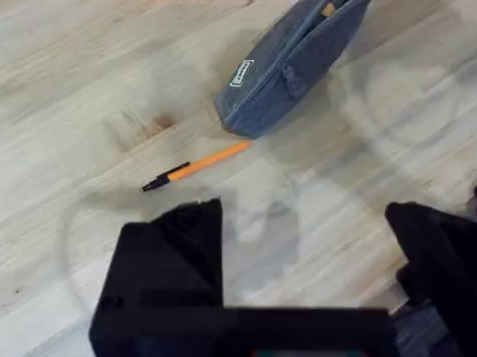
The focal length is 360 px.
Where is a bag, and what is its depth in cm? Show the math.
Location: (290, 63)
Endpoints: (265, 35), (316, 82)
Size in the image = sqrt((316 - 265)^2 + (82 - 35)^2) = 69 px
Physical size ≈ 8.0 cm
Depth = focal length * physical size / size in the image = 360 * 8.0 / 69 = 41.7 cm
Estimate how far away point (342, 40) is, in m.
0.41
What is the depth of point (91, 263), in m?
0.42
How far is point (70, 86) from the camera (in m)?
0.43
